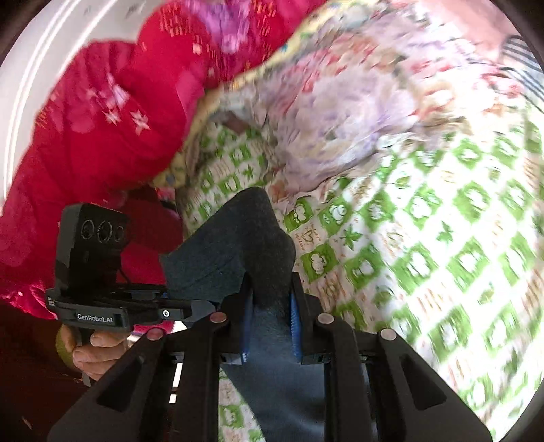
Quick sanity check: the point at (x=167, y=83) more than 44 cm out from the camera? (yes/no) No.
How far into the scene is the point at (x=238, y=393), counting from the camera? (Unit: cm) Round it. 21 cm.
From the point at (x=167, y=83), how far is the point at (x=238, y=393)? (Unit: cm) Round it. 43 cm.
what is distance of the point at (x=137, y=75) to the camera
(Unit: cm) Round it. 19 cm.
